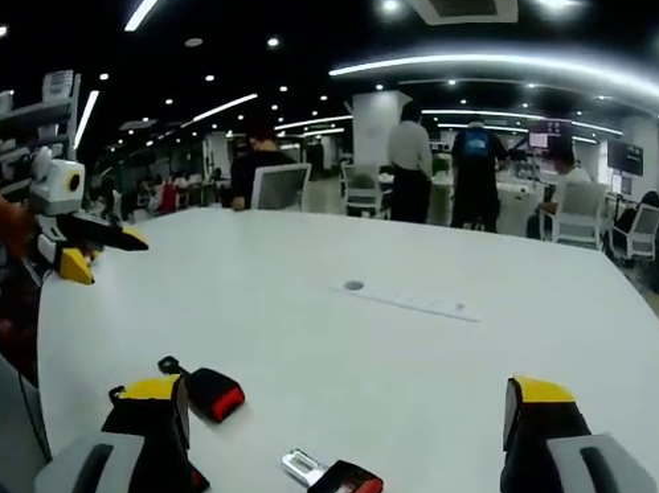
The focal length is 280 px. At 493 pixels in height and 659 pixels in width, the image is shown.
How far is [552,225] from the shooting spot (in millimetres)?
1833

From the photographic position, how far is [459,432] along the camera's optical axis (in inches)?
8.42

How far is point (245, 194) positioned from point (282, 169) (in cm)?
25.1

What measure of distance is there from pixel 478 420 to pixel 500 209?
10.239 feet

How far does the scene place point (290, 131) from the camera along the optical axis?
537.7 centimetres

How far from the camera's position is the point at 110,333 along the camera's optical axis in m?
0.391

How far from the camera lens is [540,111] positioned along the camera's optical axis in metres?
3.955

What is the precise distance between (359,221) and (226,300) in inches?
29.90

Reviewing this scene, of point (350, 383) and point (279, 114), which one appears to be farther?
point (279, 114)

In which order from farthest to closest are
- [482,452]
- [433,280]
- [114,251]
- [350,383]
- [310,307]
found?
[114,251], [433,280], [310,307], [350,383], [482,452]

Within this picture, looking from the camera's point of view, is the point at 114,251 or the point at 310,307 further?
the point at 114,251

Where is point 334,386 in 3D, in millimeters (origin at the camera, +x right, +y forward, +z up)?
(5, 304, -167)

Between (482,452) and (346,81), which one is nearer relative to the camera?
(482,452)

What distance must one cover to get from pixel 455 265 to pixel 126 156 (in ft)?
21.860

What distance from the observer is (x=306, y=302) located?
519 millimetres

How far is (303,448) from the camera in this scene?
0.713 feet

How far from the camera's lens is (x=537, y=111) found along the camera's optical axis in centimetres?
399.2

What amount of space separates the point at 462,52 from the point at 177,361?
4.393 metres

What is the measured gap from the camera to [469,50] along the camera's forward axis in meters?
2.837

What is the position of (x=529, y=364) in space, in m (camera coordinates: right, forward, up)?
(0.274, 0.284, -0.158)

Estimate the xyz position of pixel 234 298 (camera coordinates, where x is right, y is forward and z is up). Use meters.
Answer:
(-0.192, 0.537, -0.103)

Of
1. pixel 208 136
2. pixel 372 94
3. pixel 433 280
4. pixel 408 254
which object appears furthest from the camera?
pixel 208 136

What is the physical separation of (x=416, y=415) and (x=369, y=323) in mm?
199
